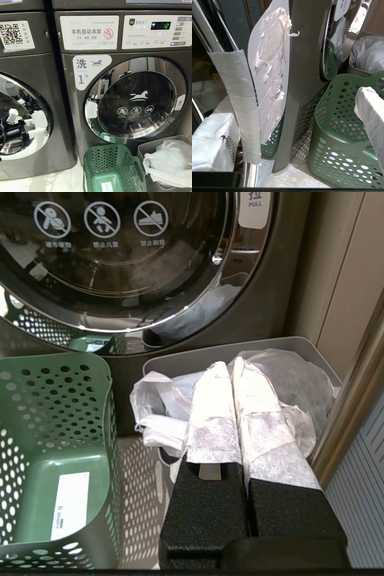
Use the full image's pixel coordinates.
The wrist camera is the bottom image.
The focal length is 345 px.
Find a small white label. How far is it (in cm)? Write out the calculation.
Position in the image: (69, 504)
Endpoints: (54, 504), (87, 508)
Apparent size = sqrt((87 - 54)^2 + (508 - 504)^2) = 33 px
Physical size: about 7.6 cm
Distance from the camera = focal length * physical size / apparent size = 345 * 7.6 / 33 = 79.5 cm
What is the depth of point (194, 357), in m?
0.71
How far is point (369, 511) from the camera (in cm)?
40.2
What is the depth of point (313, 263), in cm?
63.7
